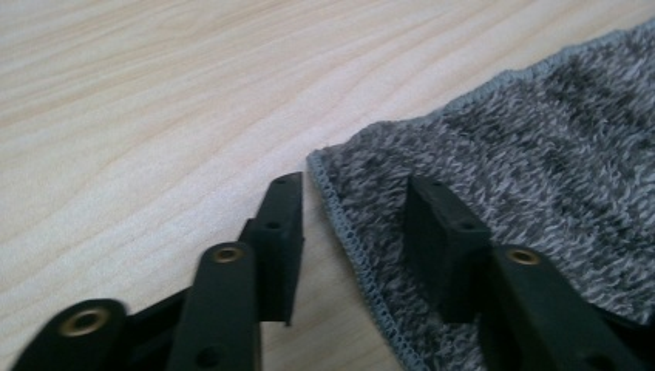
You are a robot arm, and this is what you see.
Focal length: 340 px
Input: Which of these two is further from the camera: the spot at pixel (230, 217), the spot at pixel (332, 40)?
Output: The farther one is the spot at pixel (332, 40).
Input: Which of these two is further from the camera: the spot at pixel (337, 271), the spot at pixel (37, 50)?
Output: The farther one is the spot at pixel (37, 50).
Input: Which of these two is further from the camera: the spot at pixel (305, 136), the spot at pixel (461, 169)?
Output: The farther one is the spot at pixel (305, 136).
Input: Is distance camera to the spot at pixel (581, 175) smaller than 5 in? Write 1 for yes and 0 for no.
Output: 1
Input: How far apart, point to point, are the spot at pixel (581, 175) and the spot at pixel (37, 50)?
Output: Close to 8.4 in.
